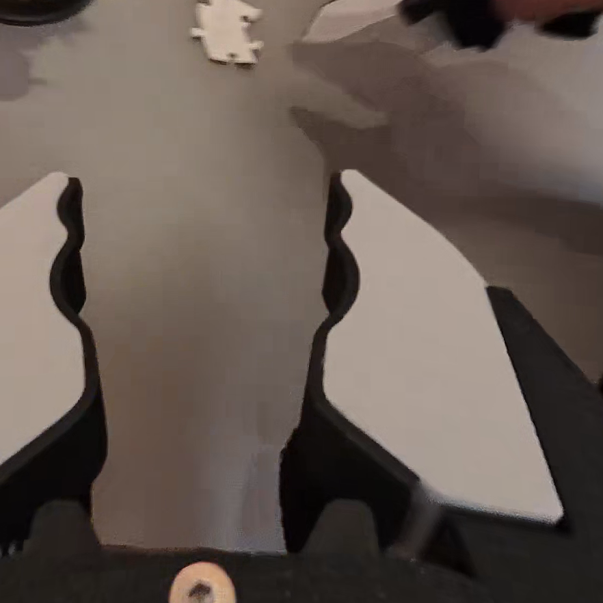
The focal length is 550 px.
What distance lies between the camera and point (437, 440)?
74 mm

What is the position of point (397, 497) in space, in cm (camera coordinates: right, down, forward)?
(1.0, 2.2, 7.1)

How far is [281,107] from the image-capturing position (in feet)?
1.001

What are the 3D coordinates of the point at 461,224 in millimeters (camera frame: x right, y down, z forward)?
(86, -46, 319)

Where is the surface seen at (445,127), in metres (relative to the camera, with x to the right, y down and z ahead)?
(0.085, -0.106, 0.334)

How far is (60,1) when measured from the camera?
27.3 cm

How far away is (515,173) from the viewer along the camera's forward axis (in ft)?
1.112

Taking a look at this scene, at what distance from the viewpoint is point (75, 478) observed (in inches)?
2.89

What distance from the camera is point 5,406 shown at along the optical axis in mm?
68

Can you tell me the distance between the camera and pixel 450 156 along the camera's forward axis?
33.0 centimetres

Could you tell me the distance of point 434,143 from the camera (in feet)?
1.079

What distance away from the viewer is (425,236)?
10.6 cm
